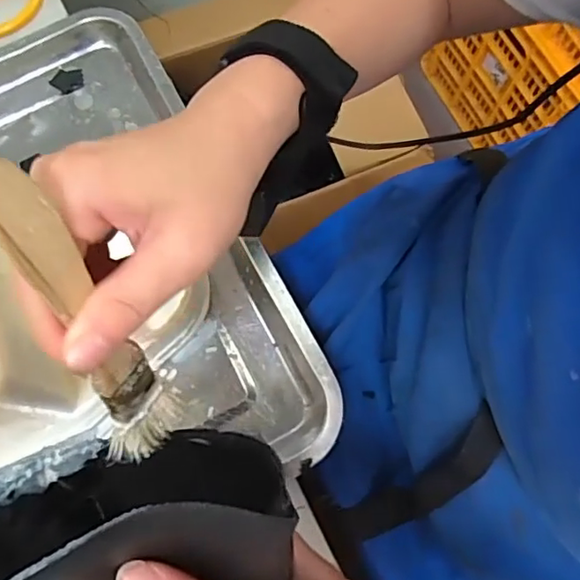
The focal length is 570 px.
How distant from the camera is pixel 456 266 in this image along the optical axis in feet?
1.248

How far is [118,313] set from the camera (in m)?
0.186

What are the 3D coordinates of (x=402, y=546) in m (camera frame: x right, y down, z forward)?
(0.081, 0.183, 0.441)

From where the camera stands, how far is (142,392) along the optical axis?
0.233 meters

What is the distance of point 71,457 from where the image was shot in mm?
252

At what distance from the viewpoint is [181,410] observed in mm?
390

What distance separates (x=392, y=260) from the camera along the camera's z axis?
43.6 centimetres

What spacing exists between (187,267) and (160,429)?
86 mm

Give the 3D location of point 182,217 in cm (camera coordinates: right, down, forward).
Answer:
(-3.6, -2.5, 18.7)

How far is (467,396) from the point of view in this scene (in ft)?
1.214

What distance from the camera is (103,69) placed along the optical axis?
445 millimetres

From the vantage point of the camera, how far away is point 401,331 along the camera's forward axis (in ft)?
1.389

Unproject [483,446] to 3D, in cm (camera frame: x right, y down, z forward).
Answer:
(11.8, 9.2, 36.4)
